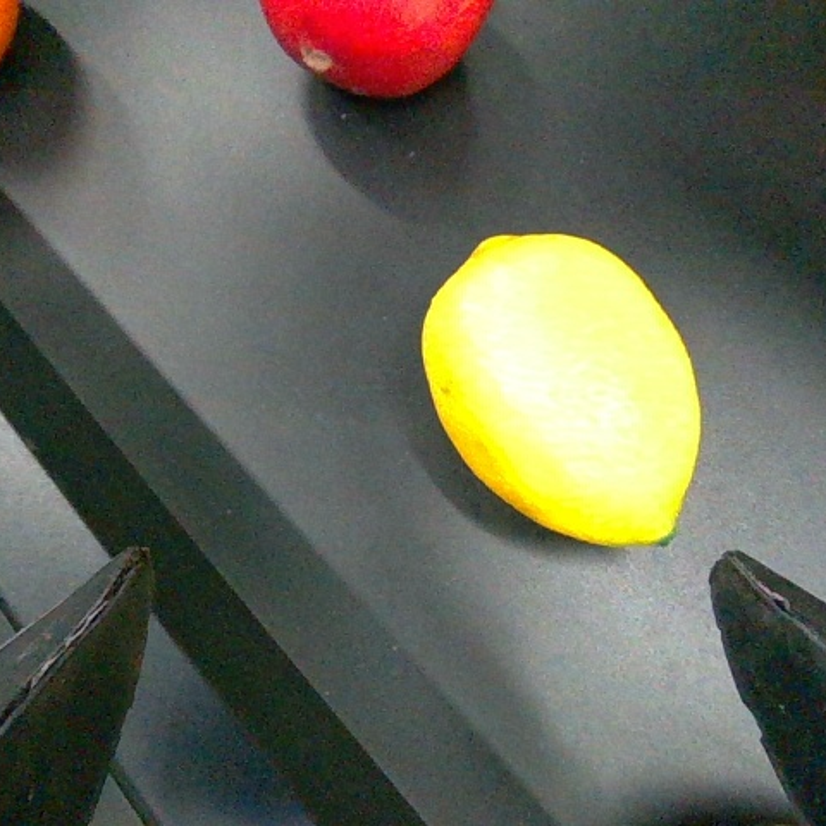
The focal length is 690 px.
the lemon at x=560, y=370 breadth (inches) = 2.5
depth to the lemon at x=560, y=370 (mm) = 155
